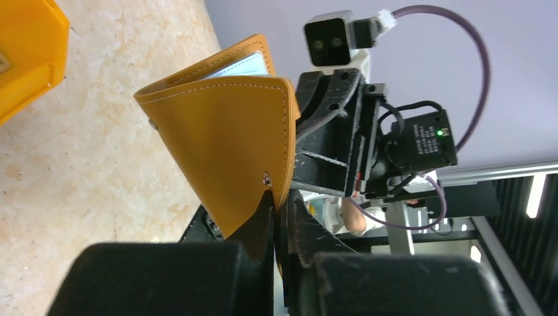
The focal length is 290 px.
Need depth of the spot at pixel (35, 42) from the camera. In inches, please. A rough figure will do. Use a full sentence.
The depth of the spot at pixel (35, 42) is 9 inches.

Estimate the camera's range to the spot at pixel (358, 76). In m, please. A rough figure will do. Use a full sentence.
Relative to the camera, the spot at pixel (358, 76) sits at a depth of 0.22 metres.

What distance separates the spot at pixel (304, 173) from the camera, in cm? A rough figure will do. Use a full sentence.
The estimated depth of the spot at pixel (304, 173) from the camera is 19 centimetres.

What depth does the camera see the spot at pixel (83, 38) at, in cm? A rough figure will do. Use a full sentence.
From the viewpoint of this photo, the spot at pixel (83, 38) is 32 centimetres away.

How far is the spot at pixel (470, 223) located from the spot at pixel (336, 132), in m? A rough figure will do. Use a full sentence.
The estimated distance from the spot at pixel (336, 132) to the spot at pixel (470, 223) is 5.31 metres.

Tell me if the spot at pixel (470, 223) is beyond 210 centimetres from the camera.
Yes

